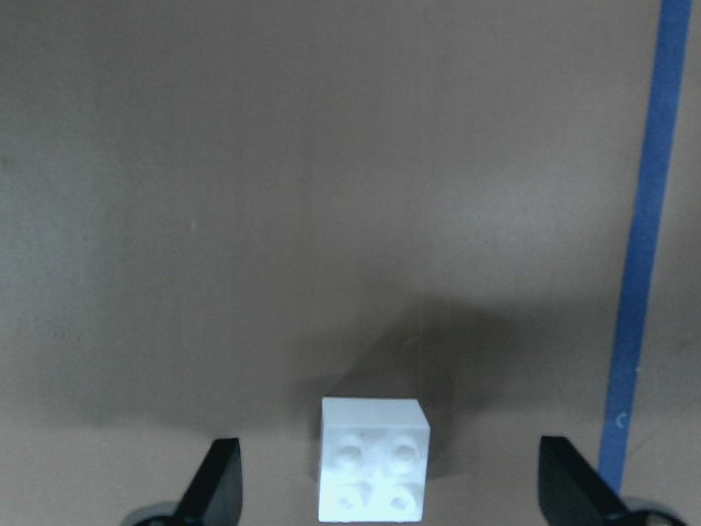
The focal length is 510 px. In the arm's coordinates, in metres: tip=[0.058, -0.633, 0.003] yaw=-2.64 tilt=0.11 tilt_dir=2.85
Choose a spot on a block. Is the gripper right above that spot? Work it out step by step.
Block: at (374, 437)
Where the gripper would land: (392, 446)
Gap right in the picture ≈ -0.007 m
Gap up in the picture ≈ 0.010 m
Picture right, in the arm's axes = (cos(yaw), sin(yaw)) = (cos(-2.64), sin(-2.64)) = (-0.877, -0.481)
Picture up, in the arm's axes = (-sin(yaw), cos(yaw)) = (0.481, -0.877)
Move = gap right * picture right + gap up * picture up = -0.007 * (-0.877, -0.481) + 0.010 * (0.481, -0.877) = (0.011, -0.005) m
Goal = tip + move = (0.058, -0.633) + (0.011, -0.005) = (0.069, -0.638) m
Length of the move = sqrt(0.011^2 + (-0.005)^2) = 0.012 m
Lined up (within 0.02 m)? 0.012 < 0.02, so yes
